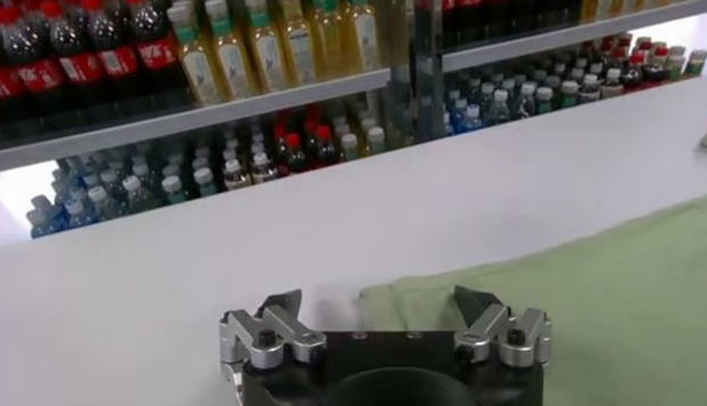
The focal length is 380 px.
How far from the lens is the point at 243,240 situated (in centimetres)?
29.0

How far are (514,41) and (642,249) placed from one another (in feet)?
2.655

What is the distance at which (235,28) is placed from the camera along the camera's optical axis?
0.773 m

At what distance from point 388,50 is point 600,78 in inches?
26.18

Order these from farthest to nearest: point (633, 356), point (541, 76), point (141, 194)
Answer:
point (541, 76) → point (141, 194) → point (633, 356)

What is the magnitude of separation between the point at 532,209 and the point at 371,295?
0.139 meters

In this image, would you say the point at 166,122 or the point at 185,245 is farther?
the point at 166,122

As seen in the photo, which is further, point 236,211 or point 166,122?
point 166,122

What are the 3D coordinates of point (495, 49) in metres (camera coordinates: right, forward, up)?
(0.339, 0.894, 0.364)

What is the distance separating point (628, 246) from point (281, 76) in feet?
2.408

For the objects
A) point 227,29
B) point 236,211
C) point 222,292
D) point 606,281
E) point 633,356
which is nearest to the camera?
point 633,356

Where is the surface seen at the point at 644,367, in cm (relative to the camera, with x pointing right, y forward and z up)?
(13.8, 17.5, -7.8)

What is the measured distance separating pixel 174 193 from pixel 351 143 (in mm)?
435

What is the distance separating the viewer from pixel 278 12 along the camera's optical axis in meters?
0.792

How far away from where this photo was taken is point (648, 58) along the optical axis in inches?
41.43

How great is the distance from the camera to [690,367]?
0.567ft

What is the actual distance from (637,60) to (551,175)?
1039 millimetres

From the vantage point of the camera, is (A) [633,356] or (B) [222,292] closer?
(A) [633,356]

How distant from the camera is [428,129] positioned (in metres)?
0.839

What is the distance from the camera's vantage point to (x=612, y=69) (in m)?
1.063

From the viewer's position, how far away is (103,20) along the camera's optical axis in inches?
27.57

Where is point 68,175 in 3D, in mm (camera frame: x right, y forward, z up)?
(-741, 976, 71)

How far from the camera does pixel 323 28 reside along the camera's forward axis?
801 millimetres
